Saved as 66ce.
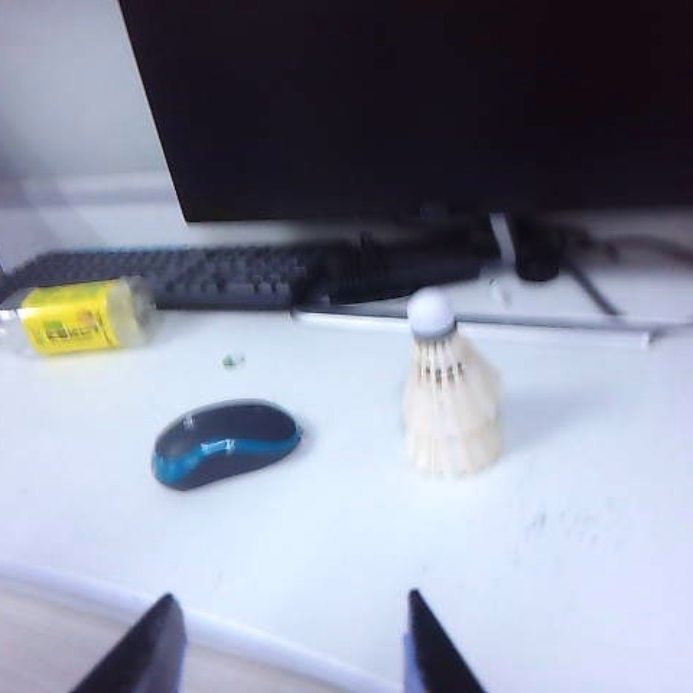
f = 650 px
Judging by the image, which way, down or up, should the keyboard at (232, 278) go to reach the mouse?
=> down
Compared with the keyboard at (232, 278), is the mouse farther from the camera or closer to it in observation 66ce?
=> closer
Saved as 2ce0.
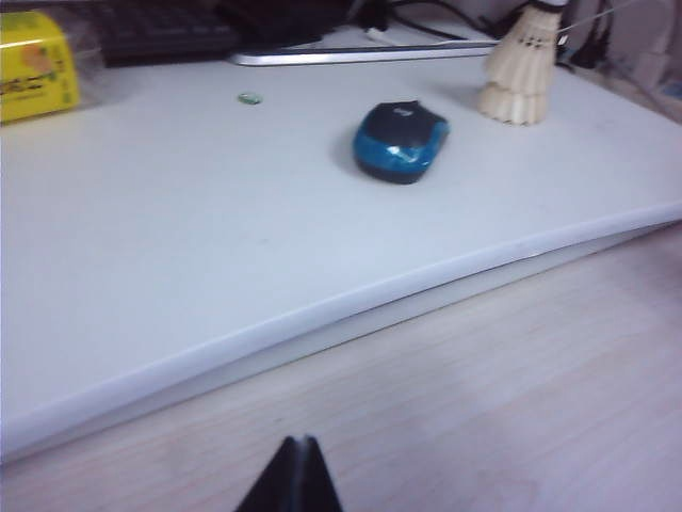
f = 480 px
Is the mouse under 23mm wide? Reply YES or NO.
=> NO.
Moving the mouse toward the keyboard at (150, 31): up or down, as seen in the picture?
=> up
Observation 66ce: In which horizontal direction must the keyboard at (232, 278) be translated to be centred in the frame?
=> right
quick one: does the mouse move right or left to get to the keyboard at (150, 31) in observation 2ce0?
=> left
